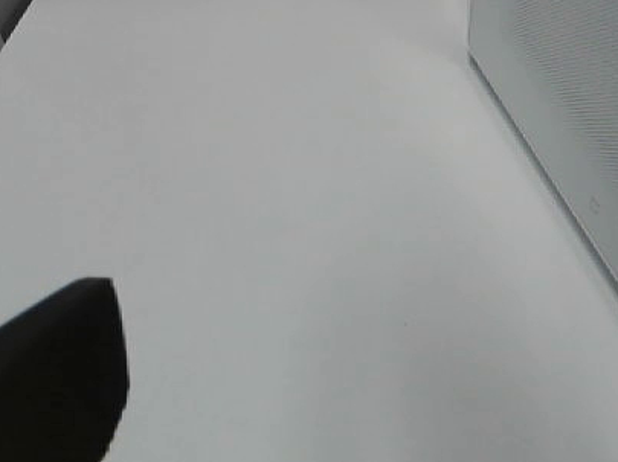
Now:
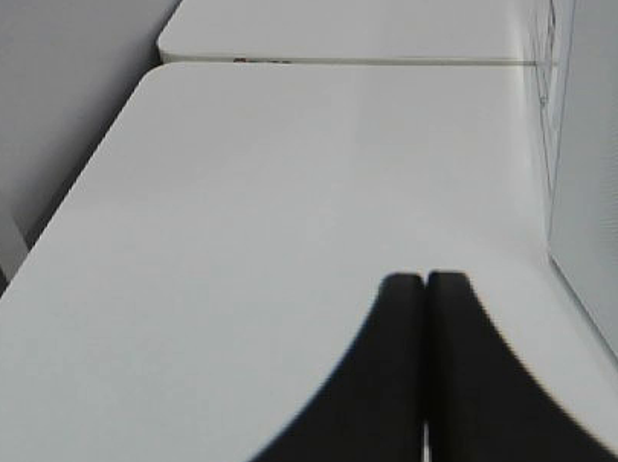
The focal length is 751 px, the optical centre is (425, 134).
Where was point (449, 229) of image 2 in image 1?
[385, 32]
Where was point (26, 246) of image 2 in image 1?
[1, 38]
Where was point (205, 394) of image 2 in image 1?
[178, 145]
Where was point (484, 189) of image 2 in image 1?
[417, 3]
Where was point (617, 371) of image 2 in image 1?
[514, 136]
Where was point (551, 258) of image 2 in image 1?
[470, 55]
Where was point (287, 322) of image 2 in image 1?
[246, 96]
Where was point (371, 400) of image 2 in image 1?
on the gripper
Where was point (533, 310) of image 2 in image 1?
[452, 93]
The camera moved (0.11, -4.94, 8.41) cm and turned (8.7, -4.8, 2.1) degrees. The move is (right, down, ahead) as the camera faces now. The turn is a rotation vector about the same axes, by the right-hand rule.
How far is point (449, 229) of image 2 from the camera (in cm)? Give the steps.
In image 1: (385, 32)
Lens distortion: small
Corrected for the turn = (385, 32) rotated by (-8.7, 4.8, -2.1) degrees = (447, 147)
Shift in y = 147 - 229 = -82 px
Pixels from centre = 147 - 134 = 13 px
Depth = (focal length * move down - pixels from centre * move ahead) / shift = (751 * (-4.94) - 13 * 8.41) / (-82) = (-3709.94 - 109.33) / (-82) = -3819.27 / (-82) = 46.6 cm
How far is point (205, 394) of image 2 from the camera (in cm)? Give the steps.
In image 1: (178, 145)
Lens distortion: small
Corrected for the turn = (178, 145) rotated by (-8.7, 4.8, -2.1) degrees = (246, 266)
Shift in y = 266 - 394 = -128 px
Pixels from centre = 266 - 134 = 132 px
Depth = (focal length * move down - pixels from centre * move ahead) / shift = (751 * (-4.94) - 132 * 8.41) / (-128) = (-3709.94 - 1110.12) / (-128) = -4820.06 / (-128) = 37.7 cm
